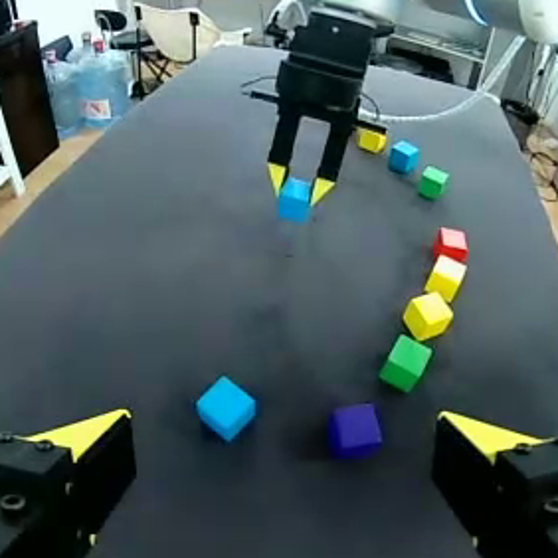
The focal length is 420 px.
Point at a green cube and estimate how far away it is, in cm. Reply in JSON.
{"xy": [406, 365], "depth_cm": 31.4}
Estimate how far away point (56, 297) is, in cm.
36.5
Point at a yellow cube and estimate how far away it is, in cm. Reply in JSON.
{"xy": [428, 315], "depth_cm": 35.0}
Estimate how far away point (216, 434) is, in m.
0.29
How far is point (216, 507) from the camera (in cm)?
25.3
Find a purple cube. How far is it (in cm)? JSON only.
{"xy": [353, 424], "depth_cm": 27.7}
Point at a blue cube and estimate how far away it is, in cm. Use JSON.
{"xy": [226, 406], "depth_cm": 28.1}
